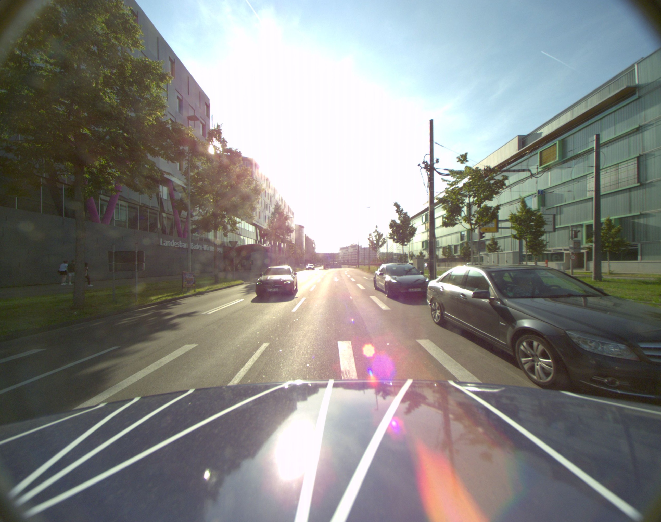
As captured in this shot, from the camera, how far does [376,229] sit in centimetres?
3234

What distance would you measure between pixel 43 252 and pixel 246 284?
13.3 metres

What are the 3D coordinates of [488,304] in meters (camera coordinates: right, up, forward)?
(2.41, -0.62, 3.56)

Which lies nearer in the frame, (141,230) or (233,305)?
(233,305)

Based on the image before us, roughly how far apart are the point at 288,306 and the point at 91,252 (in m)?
20.5

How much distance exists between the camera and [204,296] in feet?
42.7

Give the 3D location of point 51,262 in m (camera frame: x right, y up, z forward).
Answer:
(-19.71, 0.06, 16.35)

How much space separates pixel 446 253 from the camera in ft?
223

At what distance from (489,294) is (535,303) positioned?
55.7 inches

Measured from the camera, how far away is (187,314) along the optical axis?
8.32 metres

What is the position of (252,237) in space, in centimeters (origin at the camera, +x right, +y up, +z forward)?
(-2004, 663, 5886)

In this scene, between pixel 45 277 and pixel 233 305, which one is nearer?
pixel 233 305

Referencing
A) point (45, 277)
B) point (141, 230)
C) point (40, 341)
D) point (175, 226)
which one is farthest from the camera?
point (175, 226)

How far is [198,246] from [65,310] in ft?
89.4

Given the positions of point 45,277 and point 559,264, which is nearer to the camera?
point 45,277

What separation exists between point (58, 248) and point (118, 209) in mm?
9303

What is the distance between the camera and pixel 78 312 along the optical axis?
8062 millimetres

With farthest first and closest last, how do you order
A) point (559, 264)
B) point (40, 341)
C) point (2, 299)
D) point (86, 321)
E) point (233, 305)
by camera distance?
point (559, 264)
point (2, 299)
point (233, 305)
point (86, 321)
point (40, 341)

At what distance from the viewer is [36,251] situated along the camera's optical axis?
1549cm

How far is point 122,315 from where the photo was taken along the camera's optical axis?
802 cm

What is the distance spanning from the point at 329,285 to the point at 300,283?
9.71 feet

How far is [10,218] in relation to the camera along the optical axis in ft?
46.7

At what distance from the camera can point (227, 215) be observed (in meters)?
18.8
